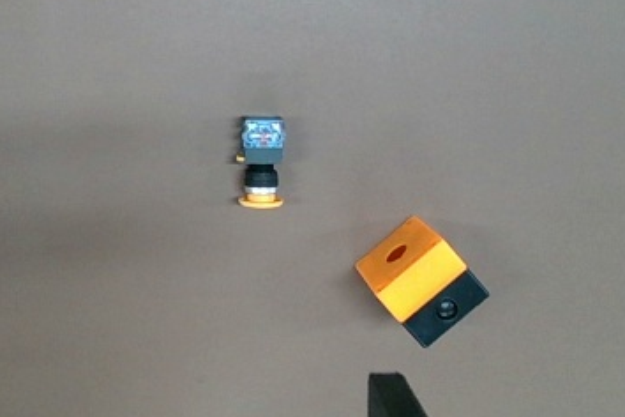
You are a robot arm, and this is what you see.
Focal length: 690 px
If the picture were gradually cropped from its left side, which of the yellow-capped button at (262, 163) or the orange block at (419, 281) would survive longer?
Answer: The orange block
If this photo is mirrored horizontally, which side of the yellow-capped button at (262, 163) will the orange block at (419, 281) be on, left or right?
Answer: Left
